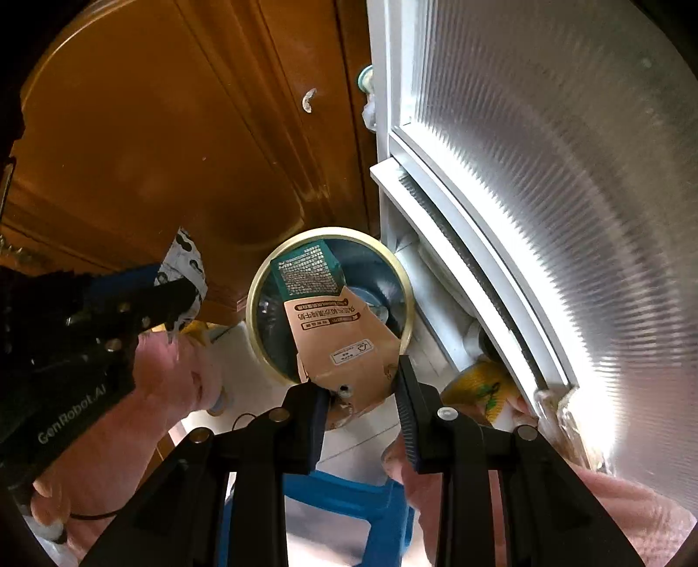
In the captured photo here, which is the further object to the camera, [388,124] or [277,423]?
[388,124]

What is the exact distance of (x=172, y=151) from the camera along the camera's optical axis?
0.16m

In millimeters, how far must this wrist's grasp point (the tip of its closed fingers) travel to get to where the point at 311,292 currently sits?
47

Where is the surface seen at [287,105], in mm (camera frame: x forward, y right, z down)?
(182, -62, -167)

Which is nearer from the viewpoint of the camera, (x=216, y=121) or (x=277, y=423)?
(x=277, y=423)

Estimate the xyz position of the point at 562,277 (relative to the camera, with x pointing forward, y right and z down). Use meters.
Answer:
(0.125, 0.121, -0.012)

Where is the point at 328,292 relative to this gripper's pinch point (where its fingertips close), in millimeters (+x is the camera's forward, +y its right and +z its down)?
(5, -16, -39)

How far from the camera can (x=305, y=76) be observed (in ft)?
0.52

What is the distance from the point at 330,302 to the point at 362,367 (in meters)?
0.04

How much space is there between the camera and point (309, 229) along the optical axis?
1.329 ft

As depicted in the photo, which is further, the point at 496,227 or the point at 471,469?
the point at 496,227

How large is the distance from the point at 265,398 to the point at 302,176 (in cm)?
46.2

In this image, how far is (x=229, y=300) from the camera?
0.47 meters

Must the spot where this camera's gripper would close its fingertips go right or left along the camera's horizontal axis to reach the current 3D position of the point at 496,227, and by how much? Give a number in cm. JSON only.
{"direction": "right", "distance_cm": 9.0}

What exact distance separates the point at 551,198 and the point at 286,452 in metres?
0.16

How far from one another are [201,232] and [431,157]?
0.868ft

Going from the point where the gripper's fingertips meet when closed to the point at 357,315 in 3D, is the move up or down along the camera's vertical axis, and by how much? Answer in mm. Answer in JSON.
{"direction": "up", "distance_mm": 28}

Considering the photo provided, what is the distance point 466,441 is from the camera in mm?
63

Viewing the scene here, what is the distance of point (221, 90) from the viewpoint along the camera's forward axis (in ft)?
0.44

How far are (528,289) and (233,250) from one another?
35.6 centimetres

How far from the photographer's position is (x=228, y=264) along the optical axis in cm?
37.0

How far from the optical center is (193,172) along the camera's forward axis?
0.19 m

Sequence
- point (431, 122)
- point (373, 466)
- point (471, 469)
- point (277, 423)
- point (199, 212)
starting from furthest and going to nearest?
point (373, 466) → point (199, 212) → point (431, 122) → point (277, 423) → point (471, 469)

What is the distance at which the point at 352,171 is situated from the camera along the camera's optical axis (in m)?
0.32

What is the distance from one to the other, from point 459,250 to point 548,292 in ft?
0.27

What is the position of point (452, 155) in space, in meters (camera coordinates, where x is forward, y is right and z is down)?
(0.155, 0.064, -0.097)

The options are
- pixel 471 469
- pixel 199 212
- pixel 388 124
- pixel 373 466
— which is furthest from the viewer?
pixel 373 466
